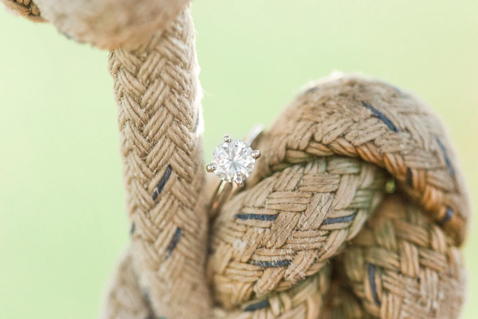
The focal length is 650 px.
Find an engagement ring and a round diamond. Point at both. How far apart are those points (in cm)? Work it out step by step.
Engagement ring: pixel (233, 164), depth: about 10.5 cm
Round diamond: pixel (233, 160), depth: about 10.5 cm
Offset in the image plane: about 0.1 cm
Depth offset = 10.5 - 10.5 = 0.0 cm
Distance = sqrt(offset in the image plane^2 + depth offset^2) = sqrt(0.1^2 + 0.0^2) = 0.1 cm
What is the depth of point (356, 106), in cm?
10.7
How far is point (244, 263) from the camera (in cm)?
10.6
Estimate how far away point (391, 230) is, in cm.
11.0
